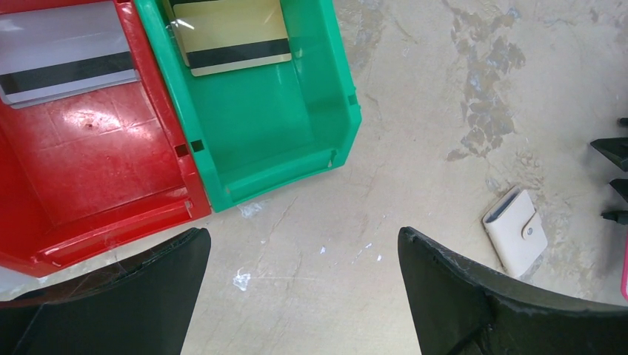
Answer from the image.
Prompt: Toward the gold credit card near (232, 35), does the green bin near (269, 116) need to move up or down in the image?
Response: Up

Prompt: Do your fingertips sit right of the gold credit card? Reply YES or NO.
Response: YES

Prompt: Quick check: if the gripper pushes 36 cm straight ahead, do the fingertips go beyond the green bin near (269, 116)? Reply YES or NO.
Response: YES

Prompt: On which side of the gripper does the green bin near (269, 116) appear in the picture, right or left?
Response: Left

